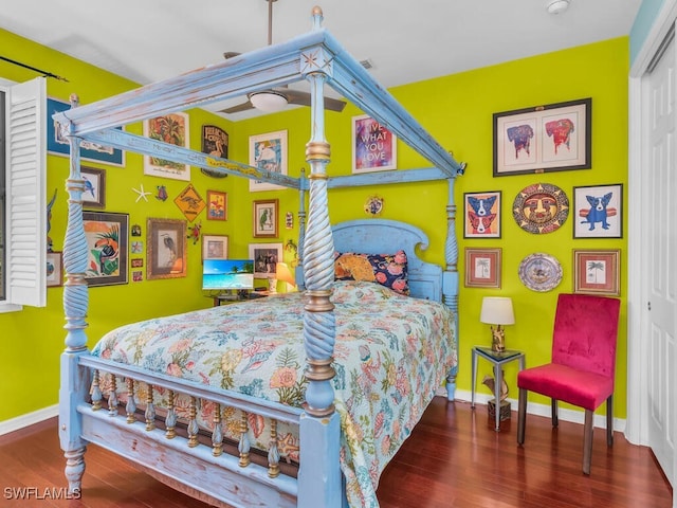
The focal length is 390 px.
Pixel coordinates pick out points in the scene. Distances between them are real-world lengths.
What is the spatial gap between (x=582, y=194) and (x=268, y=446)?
9.38 feet

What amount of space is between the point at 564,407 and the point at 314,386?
2.60 meters

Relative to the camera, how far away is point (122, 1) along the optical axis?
97.0 inches

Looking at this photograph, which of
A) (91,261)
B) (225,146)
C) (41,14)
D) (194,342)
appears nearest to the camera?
(194,342)

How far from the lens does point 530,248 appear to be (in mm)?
3152

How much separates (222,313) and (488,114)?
2716 mm

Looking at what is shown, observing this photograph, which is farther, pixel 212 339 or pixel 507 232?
pixel 507 232

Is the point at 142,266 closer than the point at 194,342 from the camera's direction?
No

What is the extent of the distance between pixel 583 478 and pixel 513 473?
378mm

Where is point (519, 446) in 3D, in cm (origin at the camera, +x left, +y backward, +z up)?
(-121, -257, -128)

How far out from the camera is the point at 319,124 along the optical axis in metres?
1.31

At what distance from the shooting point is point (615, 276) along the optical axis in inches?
112

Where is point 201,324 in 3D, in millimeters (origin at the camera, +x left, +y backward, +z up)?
(769, -2166, -395)

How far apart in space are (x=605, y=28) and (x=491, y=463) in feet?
10.1

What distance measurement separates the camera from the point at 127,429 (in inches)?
73.3

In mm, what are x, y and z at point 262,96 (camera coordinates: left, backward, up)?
(435, -2219, 903)

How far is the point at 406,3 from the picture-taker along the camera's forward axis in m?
2.49

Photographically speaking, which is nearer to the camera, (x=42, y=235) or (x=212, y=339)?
(x=212, y=339)

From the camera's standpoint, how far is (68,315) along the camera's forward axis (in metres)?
2.05

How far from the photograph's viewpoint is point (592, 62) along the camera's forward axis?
2943 mm

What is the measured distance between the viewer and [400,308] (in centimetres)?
283

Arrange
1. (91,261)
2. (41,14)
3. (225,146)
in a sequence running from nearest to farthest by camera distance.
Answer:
(41,14)
(91,261)
(225,146)

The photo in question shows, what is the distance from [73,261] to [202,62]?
215 centimetres
